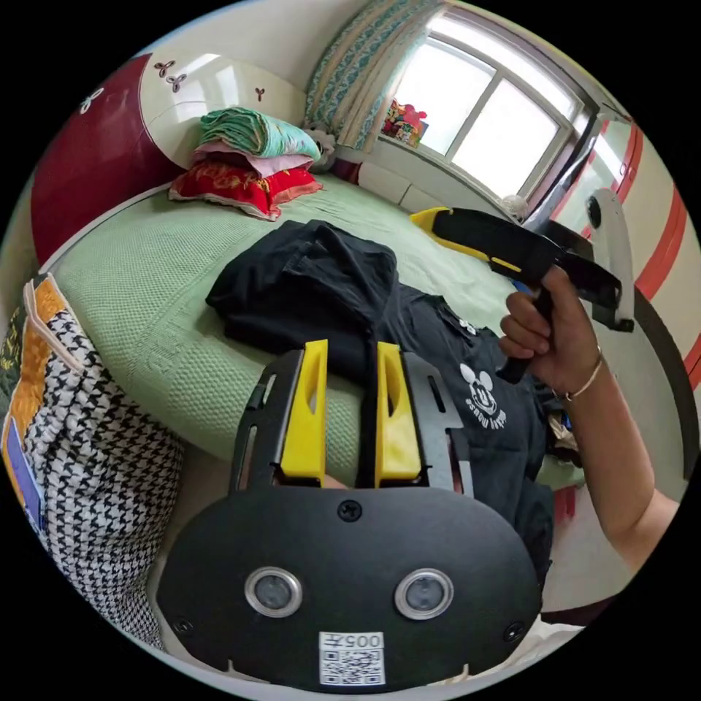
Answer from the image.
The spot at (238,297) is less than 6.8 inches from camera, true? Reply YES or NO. NO.
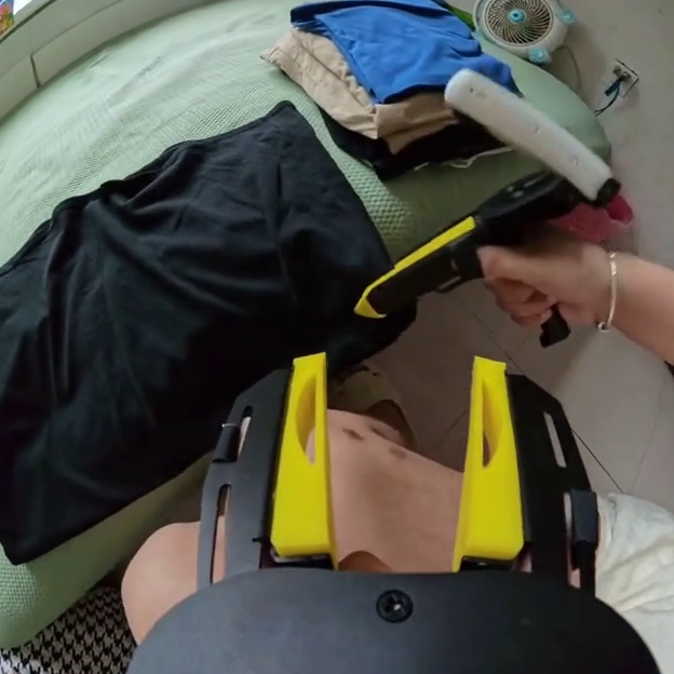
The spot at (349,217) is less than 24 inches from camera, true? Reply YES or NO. YES.
